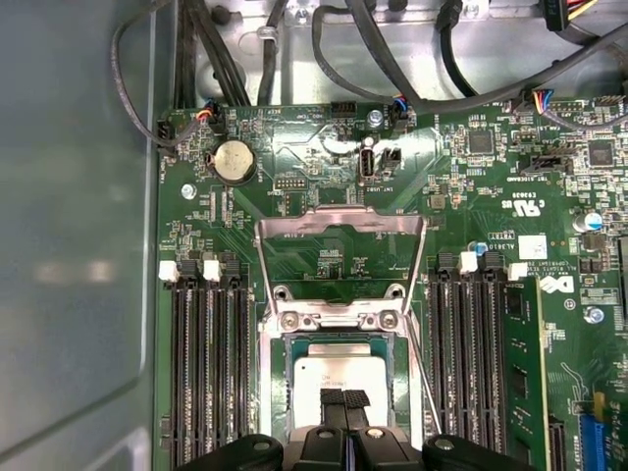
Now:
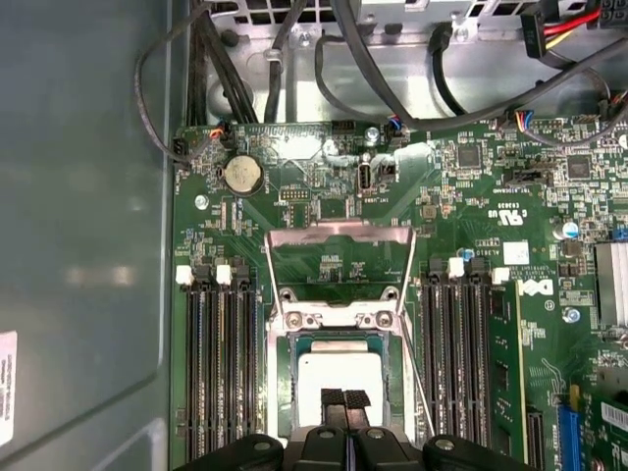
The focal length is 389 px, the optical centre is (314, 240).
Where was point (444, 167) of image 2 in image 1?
[453, 153]
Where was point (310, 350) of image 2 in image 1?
[307, 354]
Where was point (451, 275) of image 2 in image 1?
[463, 270]
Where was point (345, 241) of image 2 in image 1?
[346, 234]
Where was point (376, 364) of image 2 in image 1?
[380, 369]
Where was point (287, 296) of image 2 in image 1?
[282, 295]
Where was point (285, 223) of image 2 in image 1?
[279, 214]
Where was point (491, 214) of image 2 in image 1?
[505, 204]
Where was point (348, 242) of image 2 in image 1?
[350, 235]
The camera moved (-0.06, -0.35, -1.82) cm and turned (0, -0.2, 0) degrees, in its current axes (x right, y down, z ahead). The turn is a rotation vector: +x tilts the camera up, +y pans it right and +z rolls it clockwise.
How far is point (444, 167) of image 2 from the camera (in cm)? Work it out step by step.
Match in image 1: (453, 153)
Lens distortion: small
Corrected for the turn = (453, 153) rotated by (0, 0.2, 0) degrees = (455, 153)
Shift in y = 153 - 167 = -14 px
Pixels from centre = 153 - 240 = -87 px
Depth = (focal length · move down - pixels from centre · move ahead) / shift = (389 · (-0.35) - (-87) · (-1.82)) / (-14) = (-136.15 - 158.34) / (-14) = -294.49 / (-14) = 21.0 cm
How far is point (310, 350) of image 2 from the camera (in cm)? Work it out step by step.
Match in image 1: (307, 354)
Lens distortion: small
Corrected for the turn = (307, 354) rotated by (0, 0.2, 0) degrees = (308, 354)
Shift in y = 354 - 350 = 4 px, too small to triangulate
Depth by eye ≈ 19.9 cm
